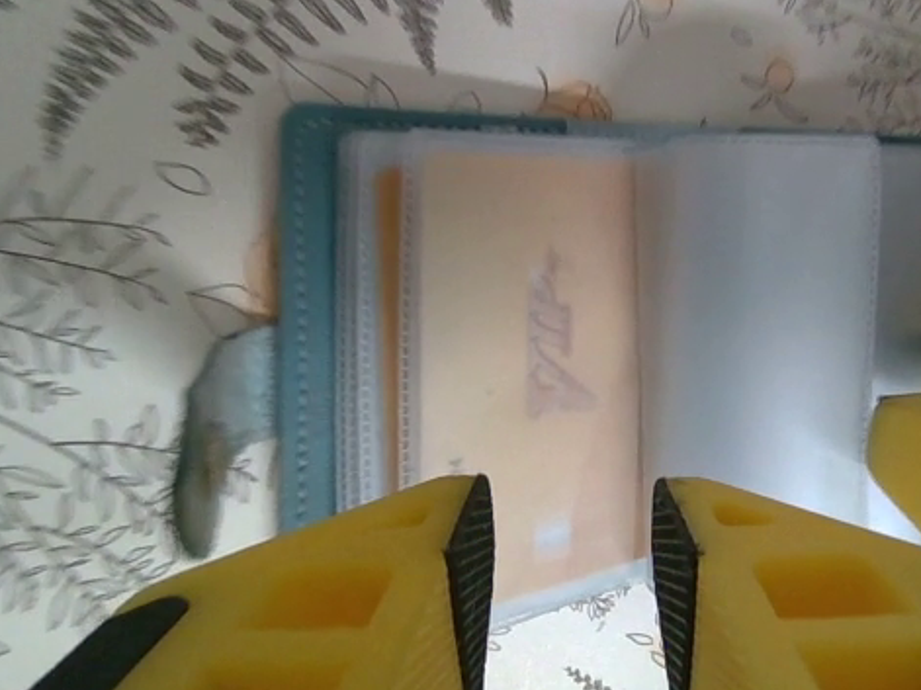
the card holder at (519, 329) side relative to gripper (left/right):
left
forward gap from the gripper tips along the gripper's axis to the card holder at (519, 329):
5.4 cm
